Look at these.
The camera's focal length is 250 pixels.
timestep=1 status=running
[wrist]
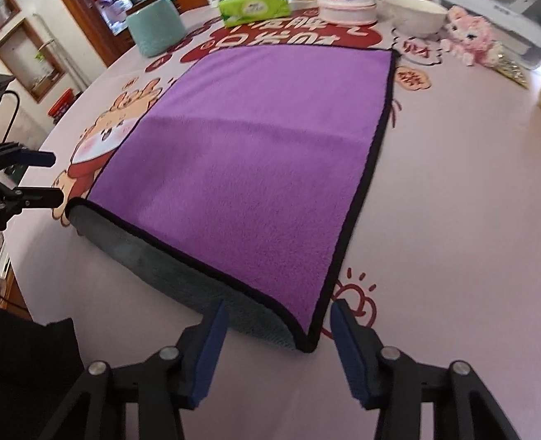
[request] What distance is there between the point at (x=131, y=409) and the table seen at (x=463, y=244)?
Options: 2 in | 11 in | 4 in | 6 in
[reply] 11 in
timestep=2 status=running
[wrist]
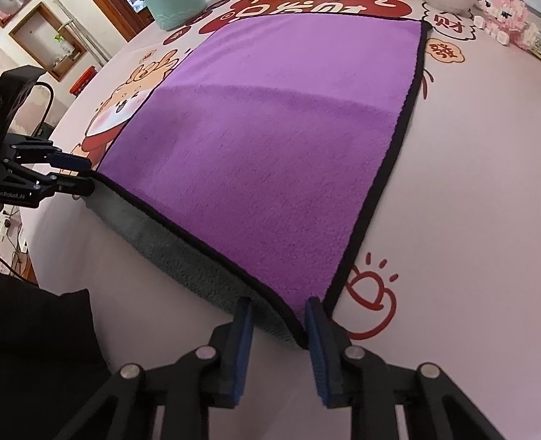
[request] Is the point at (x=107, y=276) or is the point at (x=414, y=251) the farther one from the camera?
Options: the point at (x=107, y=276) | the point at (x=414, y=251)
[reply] the point at (x=107, y=276)
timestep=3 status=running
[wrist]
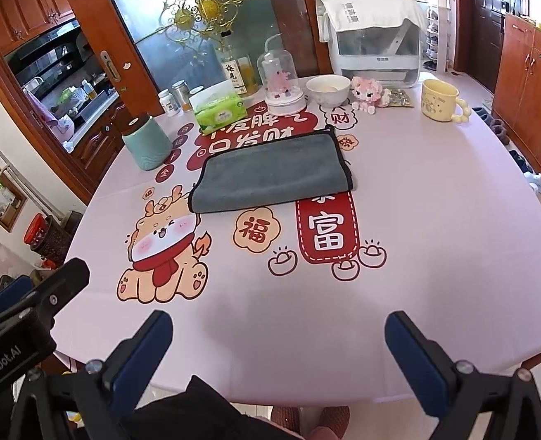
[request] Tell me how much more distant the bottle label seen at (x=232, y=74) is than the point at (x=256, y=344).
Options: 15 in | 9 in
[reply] 15 in
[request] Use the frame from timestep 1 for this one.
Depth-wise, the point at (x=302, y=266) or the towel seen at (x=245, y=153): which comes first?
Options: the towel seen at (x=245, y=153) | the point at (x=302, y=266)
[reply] the point at (x=302, y=266)
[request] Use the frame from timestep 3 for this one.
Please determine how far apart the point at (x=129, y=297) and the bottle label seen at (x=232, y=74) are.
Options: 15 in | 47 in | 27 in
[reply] 27 in
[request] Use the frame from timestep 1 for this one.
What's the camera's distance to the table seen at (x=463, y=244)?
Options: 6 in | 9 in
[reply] 6 in
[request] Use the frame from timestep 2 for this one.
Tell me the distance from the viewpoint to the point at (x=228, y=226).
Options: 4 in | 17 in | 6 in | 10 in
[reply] 6 in
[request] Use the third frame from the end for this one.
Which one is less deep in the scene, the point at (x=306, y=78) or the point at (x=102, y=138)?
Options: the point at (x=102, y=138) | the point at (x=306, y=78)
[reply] the point at (x=306, y=78)
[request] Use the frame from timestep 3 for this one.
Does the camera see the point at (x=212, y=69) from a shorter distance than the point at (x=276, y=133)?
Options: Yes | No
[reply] No
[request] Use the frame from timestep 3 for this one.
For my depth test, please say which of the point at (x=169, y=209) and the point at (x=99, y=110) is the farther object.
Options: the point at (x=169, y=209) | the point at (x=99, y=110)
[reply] the point at (x=99, y=110)
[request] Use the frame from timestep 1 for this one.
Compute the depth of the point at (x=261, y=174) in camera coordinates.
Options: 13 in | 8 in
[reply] 8 in
